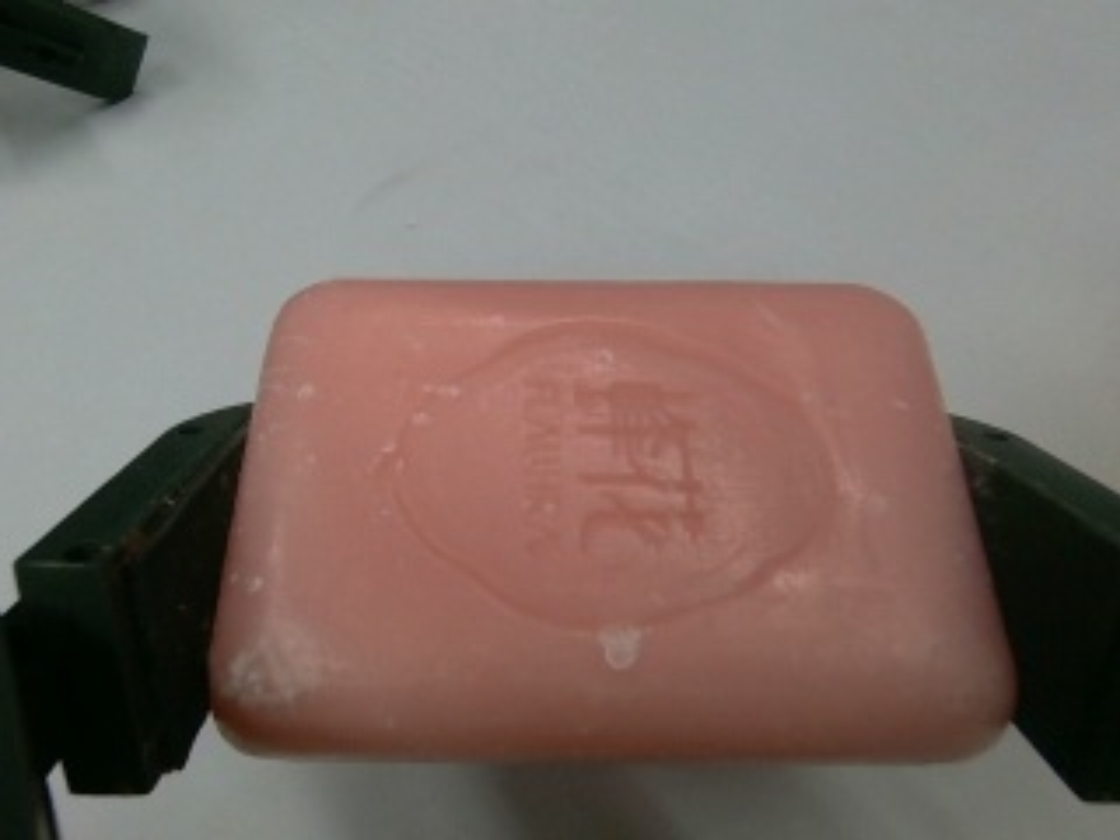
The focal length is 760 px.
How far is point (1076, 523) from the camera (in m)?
0.068
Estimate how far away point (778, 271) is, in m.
0.180
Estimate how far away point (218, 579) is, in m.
0.079
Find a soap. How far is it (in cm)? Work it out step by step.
Pixel: (607, 547)
Endpoints: (237, 517), (975, 523)
Span in the image = sqrt((975 - 237)^2 + (523 - 517)^2) = 738 px
Real span: about 7.3 cm
Distance from the camera = focal length * real span / span in the image = 760 * 7.3 / 738 = 7.5 cm
